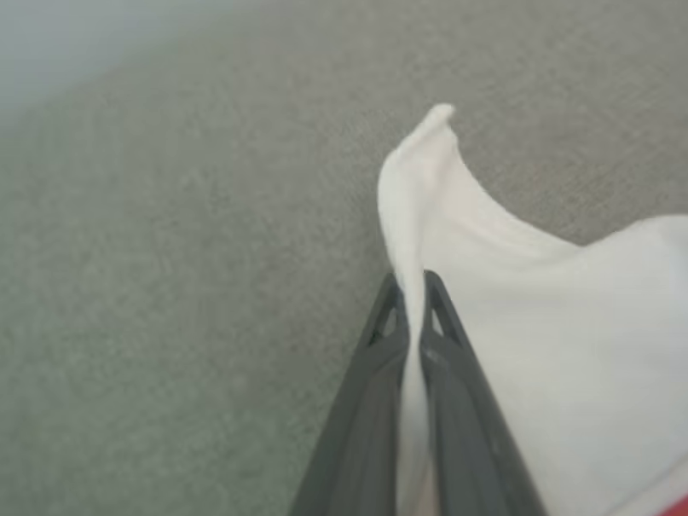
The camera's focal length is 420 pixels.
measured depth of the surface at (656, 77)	16.9 cm
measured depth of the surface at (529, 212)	14.6 cm
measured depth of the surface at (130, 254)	15.9 cm
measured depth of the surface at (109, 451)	12.9 cm
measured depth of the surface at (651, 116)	16.0 cm
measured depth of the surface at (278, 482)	12.0 cm
